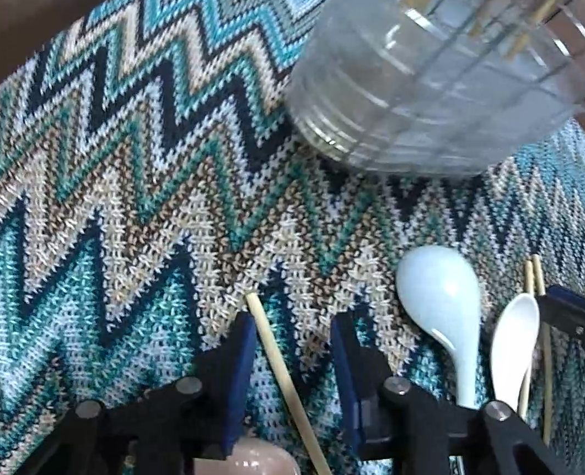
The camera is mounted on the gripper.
<question>which of the surface at x=485, y=172 and the surface at x=287, y=69 does the camera see from farther away
Reply in plain English.</question>
<answer>The surface at x=485, y=172 is more distant.</answer>
<question>Of the surface at x=326, y=466 and the surface at x=384, y=155, which has the smaller depth? Reply in plain English.</question>
<answer>The surface at x=326, y=466 sits closer.</answer>
<question>what is distance of the surface at x=375, y=50 to the camera
Reply in plain English.</question>
<answer>99 mm, roughly.</answer>
<question>I'd like the distance from the camera to the surface at x=403, y=286. Reply in plain English.</question>
<answer>Somewhere near 153 mm.</answer>
<question>What's the camera's distance to the surface at x=341, y=189? Reply in plain English.</question>
<answer>That's 165 mm.</answer>
<question>Based on this photo, what's the distance between the surface at x=403, y=286 and the surface at x=287, y=69? Reply in plain English.</question>
<answer>134 mm or so.</answer>
